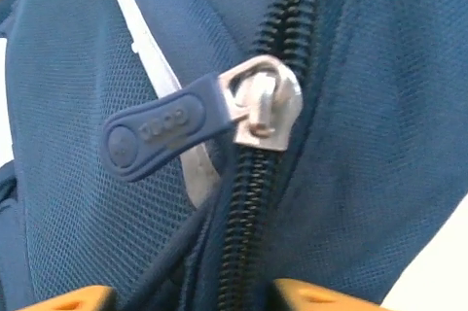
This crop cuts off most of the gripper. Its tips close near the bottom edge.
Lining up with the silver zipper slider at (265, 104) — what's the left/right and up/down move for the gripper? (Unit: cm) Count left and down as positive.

-1.5, -4.9

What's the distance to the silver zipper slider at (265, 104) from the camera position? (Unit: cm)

7.4

